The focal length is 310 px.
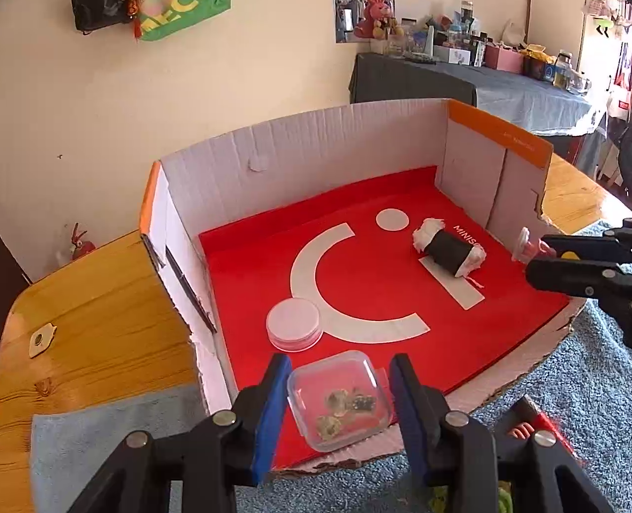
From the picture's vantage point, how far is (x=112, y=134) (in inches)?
35.92

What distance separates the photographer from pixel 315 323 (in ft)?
0.658

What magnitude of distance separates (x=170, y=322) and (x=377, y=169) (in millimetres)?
240

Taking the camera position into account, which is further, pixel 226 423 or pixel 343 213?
pixel 343 213

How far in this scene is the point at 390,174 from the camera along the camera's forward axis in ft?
0.978

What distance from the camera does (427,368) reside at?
17.6 centimetres

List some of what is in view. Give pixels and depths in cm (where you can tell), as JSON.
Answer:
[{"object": "small clear plastic container", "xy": [340, 400]}, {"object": "white round lid", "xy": [294, 325], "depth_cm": 20.1}, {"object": "open cardboard box", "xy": [300, 159], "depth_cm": 25.8}]

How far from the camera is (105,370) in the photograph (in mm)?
204

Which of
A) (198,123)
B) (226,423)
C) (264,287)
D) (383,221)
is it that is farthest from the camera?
(198,123)

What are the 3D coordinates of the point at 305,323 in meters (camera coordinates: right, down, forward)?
(-0.008, 0.045, 0.202)

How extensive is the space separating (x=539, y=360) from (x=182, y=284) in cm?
21.6

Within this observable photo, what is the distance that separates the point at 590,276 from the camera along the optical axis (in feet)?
0.347

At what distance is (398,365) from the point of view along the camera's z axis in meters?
0.099

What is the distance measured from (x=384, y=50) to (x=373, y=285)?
1.173 m

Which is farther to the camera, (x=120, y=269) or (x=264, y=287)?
(x=120, y=269)

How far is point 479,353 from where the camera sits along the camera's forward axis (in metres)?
0.176

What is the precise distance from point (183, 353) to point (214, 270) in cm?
7.9

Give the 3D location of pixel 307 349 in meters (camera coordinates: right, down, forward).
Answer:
(-0.006, 0.062, 0.198)
